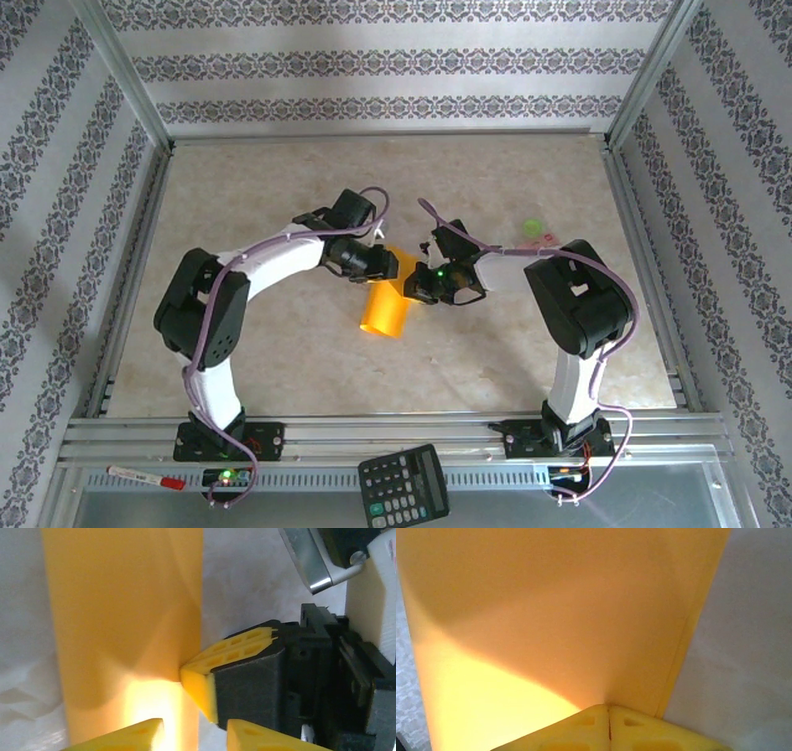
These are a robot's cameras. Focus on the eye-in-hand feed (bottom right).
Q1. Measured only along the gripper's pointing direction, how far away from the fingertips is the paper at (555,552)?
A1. ~1.4 centimetres

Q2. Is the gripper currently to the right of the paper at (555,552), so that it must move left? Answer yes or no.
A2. Yes

